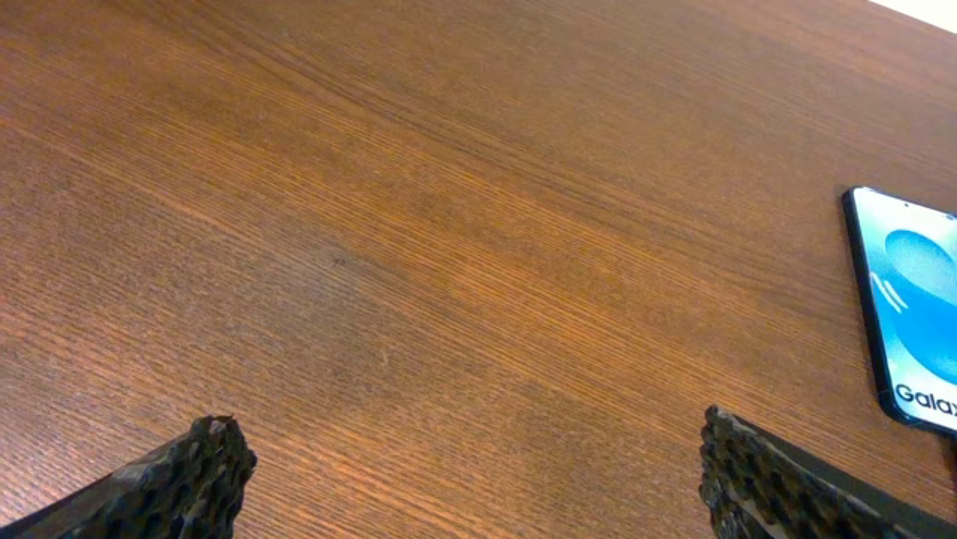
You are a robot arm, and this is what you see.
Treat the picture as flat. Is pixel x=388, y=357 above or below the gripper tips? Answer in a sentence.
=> In the picture, pixel x=388, y=357 is above the gripper tips.
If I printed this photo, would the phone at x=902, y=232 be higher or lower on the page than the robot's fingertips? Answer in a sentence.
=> The phone at x=902, y=232 is higher in the photo.
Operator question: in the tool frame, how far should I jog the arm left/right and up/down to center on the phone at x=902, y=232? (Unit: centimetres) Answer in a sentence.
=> To line the gripper up with the phone at x=902, y=232 in its own frame, it should move 25.8 cm right and 3.6 cm down.
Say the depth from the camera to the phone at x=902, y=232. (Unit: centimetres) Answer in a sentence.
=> The depth at the phone is 29.3 cm.
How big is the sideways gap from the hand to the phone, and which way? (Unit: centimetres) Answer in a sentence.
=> Relative to the jaws, the side-to-side position of the phone is 25.8 cm right.
